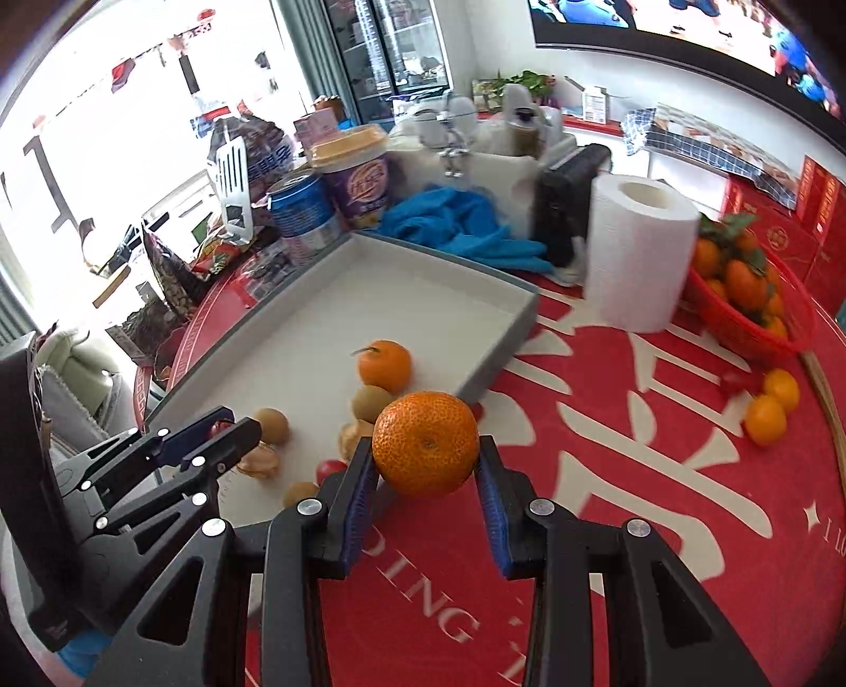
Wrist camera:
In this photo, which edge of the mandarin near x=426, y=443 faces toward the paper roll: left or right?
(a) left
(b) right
b
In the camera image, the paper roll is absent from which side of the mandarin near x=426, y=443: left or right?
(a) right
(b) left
b
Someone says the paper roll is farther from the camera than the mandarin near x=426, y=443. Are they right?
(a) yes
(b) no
a
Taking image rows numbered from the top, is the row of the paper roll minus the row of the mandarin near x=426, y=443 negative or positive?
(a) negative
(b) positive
a
